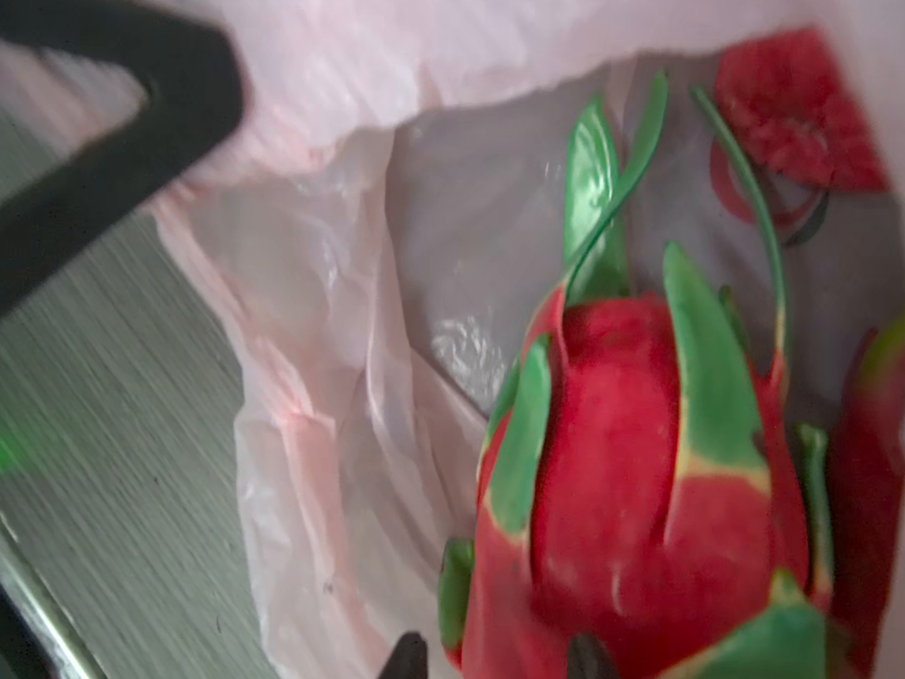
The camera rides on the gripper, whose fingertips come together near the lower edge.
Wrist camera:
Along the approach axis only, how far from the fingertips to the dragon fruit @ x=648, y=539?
The dragon fruit @ x=648, y=539 is 0.9cm ahead.
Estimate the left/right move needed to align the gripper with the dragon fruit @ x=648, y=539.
Best guess: 2.3cm to the right.
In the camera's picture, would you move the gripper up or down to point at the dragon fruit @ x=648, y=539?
In the picture, up.
